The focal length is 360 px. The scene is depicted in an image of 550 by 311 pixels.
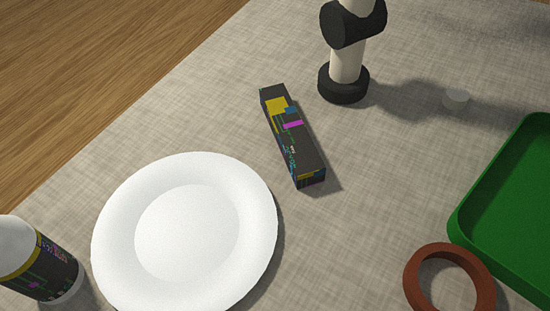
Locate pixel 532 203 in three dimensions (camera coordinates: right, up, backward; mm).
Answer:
(360, -67, -500)

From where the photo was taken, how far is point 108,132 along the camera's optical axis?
24.07 inches

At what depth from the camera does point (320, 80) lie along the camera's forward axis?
61.9 centimetres

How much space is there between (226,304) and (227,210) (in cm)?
13.0

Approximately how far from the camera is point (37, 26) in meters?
2.138

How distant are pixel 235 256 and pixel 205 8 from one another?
6.687ft

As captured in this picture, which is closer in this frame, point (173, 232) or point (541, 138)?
point (173, 232)

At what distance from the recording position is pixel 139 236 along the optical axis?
1.618 ft

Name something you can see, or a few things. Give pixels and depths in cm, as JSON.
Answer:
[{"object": "box", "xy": [292, 137], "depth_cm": 54.1}, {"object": "plate", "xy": [184, 235], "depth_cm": 49.1}, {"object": "cylinder", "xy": [455, 98], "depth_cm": 59.7}]

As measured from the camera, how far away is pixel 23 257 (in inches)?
14.36

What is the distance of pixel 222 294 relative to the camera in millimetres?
435

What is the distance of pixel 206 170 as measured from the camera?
545 millimetres

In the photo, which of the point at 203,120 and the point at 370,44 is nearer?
the point at 203,120

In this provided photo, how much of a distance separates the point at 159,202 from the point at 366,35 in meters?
0.392

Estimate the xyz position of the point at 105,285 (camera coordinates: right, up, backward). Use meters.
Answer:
(-0.212, -0.162, -0.445)

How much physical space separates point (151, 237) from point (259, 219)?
0.493 feet

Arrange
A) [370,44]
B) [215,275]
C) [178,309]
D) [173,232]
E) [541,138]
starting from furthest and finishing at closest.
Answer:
[370,44]
[541,138]
[173,232]
[215,275]
[178,309]

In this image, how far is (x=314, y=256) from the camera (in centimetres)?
47.1
